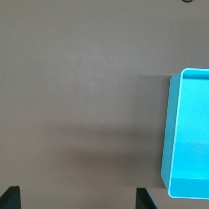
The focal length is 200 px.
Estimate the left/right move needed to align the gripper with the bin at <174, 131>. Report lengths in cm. 21.1 centimeters right
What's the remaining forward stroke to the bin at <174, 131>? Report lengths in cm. 31.6 centimeters
